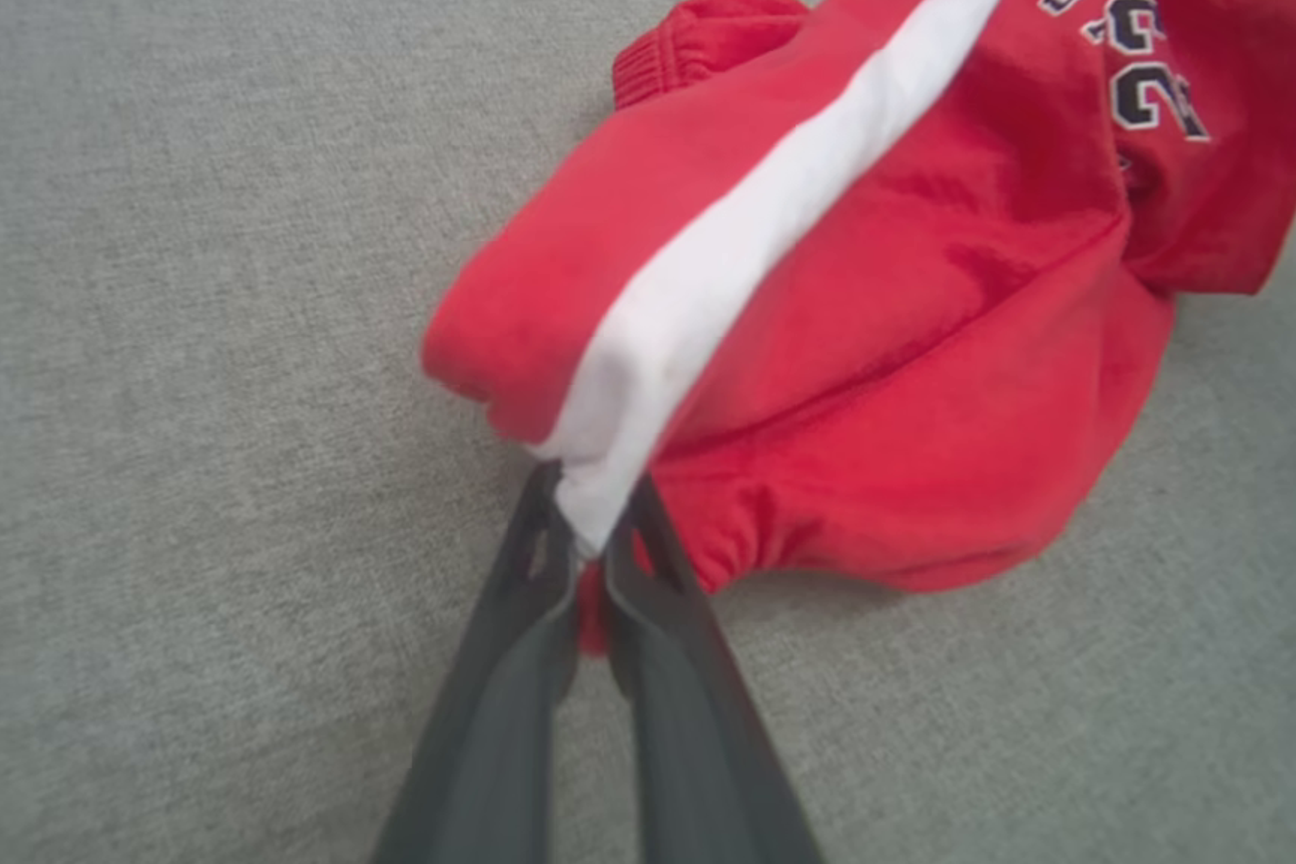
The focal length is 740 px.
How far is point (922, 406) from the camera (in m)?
0.15
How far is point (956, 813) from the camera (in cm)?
13.6
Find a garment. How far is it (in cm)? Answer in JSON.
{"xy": [814, 304], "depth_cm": 15.0}
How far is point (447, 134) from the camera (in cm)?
19.0
